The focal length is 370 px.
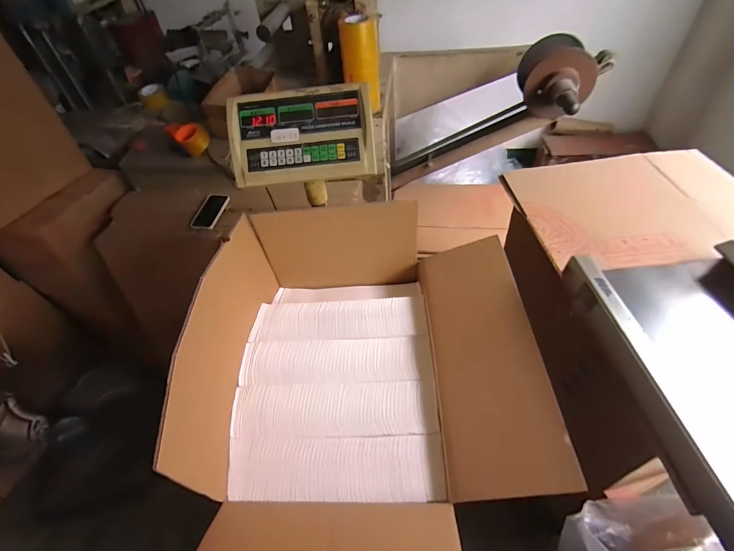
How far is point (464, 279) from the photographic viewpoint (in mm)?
742

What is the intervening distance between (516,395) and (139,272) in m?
1.247

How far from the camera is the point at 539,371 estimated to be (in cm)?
59.2

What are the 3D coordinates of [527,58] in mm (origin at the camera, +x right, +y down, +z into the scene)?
(590, -799, 1375)

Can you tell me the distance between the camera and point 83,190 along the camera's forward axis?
126.2 centimetres

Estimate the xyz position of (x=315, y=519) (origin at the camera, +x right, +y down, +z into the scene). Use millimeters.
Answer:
(-76, 359, 551)

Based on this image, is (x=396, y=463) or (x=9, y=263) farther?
(x=9, y=263)

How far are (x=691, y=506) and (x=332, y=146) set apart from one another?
0.719 meters

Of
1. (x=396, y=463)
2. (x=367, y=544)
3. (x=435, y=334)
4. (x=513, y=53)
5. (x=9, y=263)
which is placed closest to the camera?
(x=367, y=544)

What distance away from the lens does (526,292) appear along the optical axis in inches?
39.80

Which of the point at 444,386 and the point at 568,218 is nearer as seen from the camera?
the point at 444,386

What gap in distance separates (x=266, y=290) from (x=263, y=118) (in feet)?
1.219

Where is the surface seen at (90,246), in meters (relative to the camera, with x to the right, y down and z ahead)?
(-0.906, -0.096, 1.203)

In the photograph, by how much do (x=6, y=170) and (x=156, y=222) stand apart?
1.368 feet

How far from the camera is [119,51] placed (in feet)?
4.827

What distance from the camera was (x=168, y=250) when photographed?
128.5 centimetres

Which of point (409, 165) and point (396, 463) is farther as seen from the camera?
point (409, 165)

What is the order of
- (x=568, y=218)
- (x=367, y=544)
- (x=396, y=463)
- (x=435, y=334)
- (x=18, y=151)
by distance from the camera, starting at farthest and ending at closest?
(x=18, y=151) > (x=568, y=218) > (x=435, y=334) > (x=396, y=463) > (x=367, y=544)

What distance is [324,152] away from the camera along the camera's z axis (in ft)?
2.239

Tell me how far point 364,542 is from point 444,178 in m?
1.796

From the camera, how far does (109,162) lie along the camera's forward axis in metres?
1.433

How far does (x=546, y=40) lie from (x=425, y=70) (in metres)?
0.499

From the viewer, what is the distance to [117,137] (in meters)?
1.420
